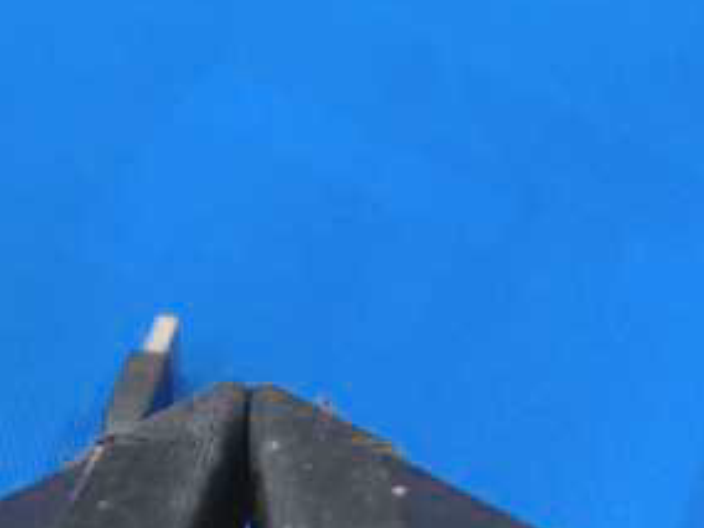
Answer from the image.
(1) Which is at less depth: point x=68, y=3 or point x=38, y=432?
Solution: Point x=38, y=432.
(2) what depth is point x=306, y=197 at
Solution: 12.9in.
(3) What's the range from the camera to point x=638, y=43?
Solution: 15.4in.
